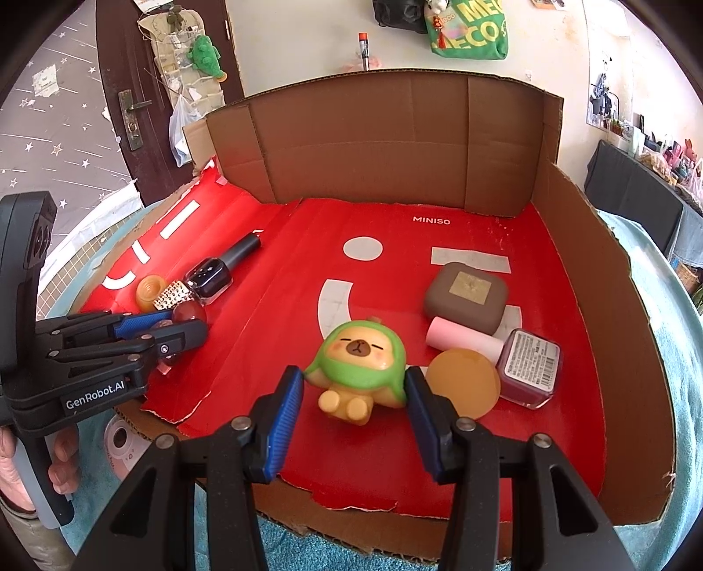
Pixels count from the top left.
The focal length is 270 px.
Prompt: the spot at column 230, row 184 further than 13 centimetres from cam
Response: yes

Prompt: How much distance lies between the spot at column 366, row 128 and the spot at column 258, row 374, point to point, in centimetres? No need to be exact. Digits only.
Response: 22

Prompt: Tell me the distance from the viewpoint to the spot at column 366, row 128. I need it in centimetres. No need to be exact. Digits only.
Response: 21

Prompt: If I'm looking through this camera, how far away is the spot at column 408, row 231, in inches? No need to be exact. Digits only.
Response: 9

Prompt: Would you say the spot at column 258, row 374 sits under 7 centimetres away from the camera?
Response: no

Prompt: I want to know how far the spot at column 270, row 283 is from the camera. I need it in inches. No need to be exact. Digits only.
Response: 8

